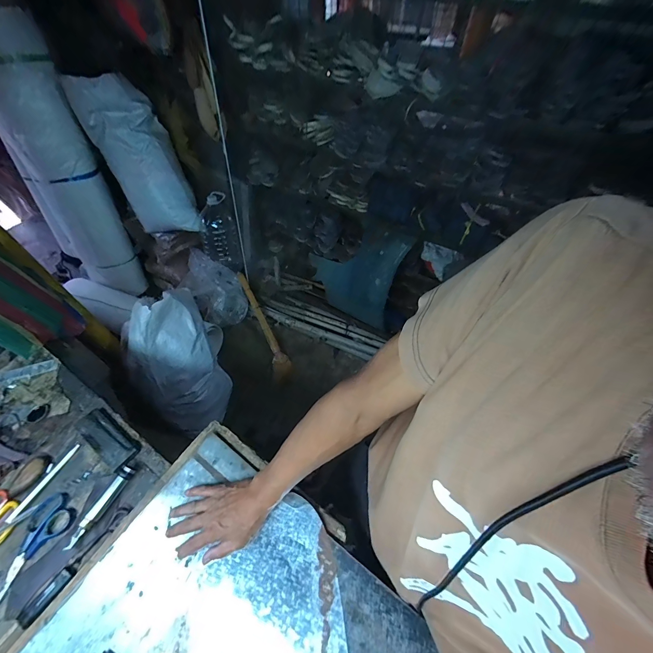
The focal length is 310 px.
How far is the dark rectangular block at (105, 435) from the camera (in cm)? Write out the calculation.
Edge pixels: (84, 416), (130, 461)
Physical size ≈ 13.0 cm
Size in pixels = sqrt((130 - 84)^2 + (461 - 416)^2) = 64 px
Distance = focal length * physical size / size in pixels = 310 * 13.0 / 64 = 63.0 cm
